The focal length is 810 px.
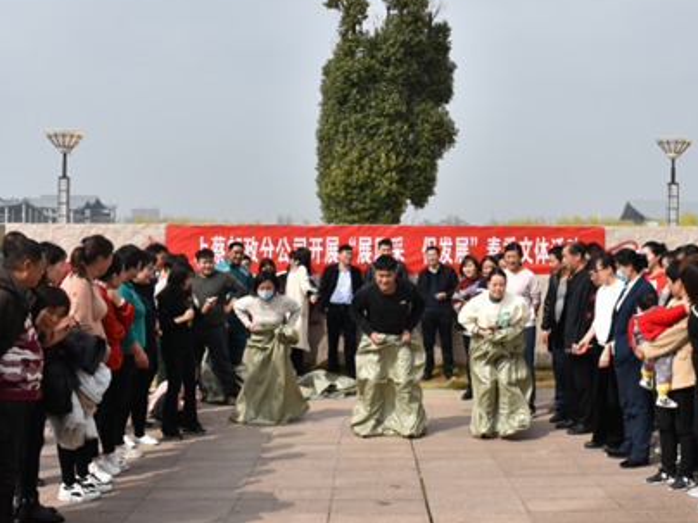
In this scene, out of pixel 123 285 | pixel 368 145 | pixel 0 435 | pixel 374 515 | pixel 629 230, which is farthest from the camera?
pixel 368 145

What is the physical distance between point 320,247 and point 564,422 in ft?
16.2

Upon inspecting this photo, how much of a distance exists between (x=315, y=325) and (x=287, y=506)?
5.97 metres

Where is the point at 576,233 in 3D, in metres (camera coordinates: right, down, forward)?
(3.39, -0.41, 12.00)

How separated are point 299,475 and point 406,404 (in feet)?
5.86

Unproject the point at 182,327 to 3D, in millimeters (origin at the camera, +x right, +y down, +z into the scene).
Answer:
(-1554, 612, 7673)

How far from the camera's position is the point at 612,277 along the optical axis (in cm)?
712

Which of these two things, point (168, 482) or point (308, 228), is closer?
point (168, 482)

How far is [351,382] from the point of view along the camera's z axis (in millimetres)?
10406

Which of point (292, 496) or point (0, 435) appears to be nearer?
point (0, 435)

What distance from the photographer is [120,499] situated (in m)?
5.74

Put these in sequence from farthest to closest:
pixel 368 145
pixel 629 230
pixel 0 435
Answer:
1. pixel 368 145
2. pixel 629 230
3. pixel 0 435

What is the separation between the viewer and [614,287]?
7096 millimetres

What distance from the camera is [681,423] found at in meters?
5.80

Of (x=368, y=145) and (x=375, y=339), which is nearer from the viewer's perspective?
(x=375, y=339)

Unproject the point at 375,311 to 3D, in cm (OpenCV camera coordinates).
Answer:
(26, 49, 792)

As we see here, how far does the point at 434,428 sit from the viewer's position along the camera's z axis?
26.7ft

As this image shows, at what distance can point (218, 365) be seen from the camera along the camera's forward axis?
9105 mm

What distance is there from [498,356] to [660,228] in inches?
215

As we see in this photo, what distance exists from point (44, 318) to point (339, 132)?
21524 millimetres

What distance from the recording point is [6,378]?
4.30 m

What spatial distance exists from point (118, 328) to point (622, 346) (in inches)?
157

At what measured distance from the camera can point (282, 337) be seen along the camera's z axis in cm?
829
